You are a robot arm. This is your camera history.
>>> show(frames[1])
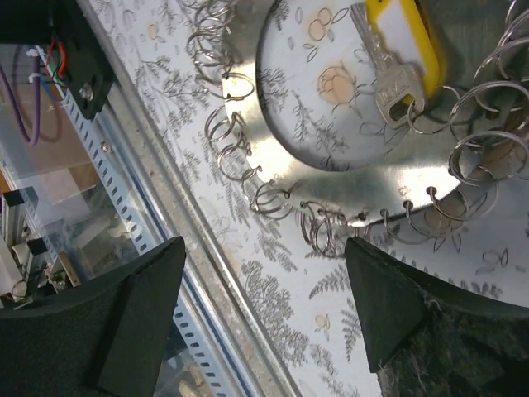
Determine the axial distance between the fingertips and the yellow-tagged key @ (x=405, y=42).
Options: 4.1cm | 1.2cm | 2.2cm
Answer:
4.1cm
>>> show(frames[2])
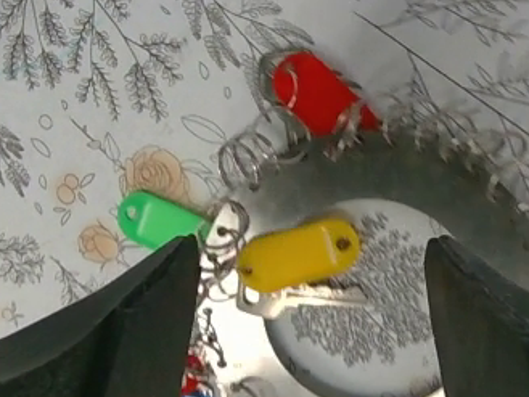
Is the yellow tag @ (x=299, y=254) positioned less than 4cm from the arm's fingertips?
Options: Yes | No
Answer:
No
